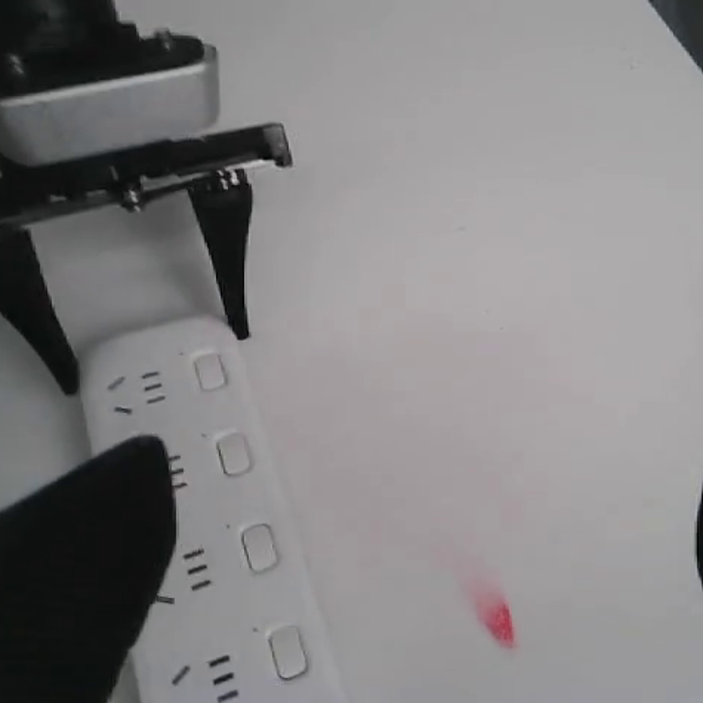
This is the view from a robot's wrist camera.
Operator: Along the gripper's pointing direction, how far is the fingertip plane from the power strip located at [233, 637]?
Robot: 12.8 centimetres.
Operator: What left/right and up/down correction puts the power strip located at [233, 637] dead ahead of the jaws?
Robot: Left: 7.6 centimetres / down: 14.2 centimetres.
